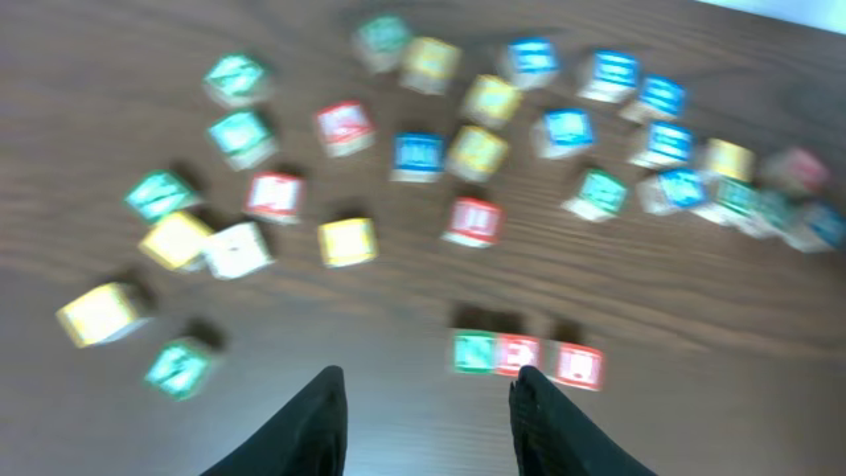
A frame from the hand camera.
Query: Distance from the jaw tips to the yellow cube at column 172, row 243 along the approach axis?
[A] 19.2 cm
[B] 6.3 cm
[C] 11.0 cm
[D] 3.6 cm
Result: A
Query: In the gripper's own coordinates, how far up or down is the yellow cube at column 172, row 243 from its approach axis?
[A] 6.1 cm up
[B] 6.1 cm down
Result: B
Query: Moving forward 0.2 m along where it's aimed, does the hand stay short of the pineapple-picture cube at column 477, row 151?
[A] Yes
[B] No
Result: A
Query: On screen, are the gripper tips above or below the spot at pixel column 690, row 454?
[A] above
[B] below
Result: A
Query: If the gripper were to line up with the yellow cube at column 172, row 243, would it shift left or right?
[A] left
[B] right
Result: A
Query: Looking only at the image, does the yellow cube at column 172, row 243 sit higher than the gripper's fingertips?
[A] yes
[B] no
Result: A
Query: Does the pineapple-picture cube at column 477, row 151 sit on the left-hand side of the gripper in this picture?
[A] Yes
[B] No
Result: B
